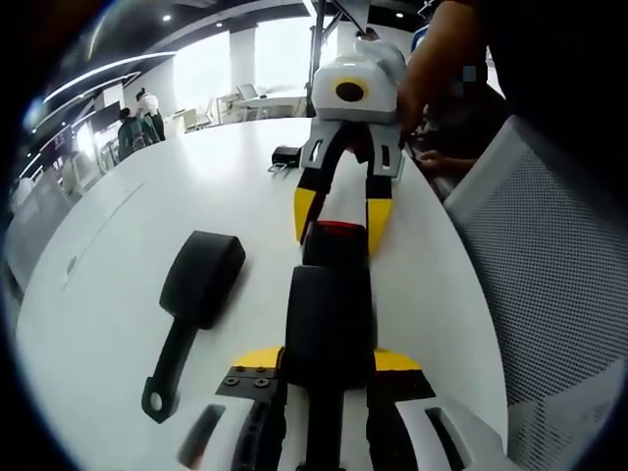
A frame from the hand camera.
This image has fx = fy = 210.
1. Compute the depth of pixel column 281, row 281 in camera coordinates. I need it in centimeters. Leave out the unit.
16.3
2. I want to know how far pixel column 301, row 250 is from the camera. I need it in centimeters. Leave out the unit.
18.6
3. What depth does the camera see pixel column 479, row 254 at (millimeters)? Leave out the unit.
197
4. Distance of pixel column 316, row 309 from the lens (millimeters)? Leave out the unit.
109
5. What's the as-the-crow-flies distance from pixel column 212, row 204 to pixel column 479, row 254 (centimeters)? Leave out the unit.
33.6
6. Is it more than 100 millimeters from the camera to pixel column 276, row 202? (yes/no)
Yes
